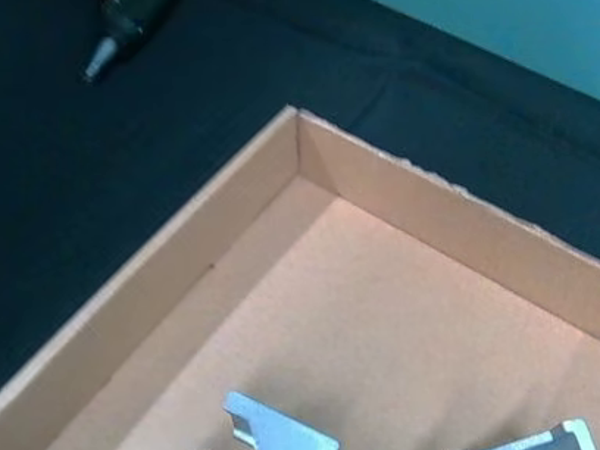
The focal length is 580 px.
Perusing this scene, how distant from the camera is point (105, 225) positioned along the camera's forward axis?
26.8 centimetres

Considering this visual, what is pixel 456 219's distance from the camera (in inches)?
9.41

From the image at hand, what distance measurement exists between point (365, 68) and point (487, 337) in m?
0.166

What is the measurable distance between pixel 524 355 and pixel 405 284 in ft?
0.182

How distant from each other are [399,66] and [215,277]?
0.531 feet

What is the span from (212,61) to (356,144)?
0.127m

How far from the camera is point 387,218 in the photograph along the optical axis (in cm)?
26.5

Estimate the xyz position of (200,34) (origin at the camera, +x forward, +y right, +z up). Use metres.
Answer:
(0.343, -0.058, 0.110)

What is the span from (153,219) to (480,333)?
0.505ft

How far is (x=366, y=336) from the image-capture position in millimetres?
235

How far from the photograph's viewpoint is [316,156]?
0.265 meters

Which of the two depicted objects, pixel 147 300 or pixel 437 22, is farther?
pixel 437 22

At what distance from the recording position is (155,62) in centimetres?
33.1

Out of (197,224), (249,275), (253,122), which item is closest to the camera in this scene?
(197,224)

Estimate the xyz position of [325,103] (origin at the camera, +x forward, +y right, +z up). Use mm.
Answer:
(313, 13, 64)

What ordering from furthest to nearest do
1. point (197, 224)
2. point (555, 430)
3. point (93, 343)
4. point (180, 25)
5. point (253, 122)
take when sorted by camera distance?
point (180, 25) → point (253, 122) → point (197, 224) → point (93, 343) → point (555, 430)

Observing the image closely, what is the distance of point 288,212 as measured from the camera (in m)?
0.269

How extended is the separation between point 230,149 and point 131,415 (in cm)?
14.0

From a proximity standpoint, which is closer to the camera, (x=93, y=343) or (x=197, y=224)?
(x=93, y=343)

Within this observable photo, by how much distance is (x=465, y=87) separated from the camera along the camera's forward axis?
0.318 m

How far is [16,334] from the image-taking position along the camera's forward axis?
23.7cm

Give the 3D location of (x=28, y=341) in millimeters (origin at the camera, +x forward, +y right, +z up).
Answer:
(235, -113, -49)
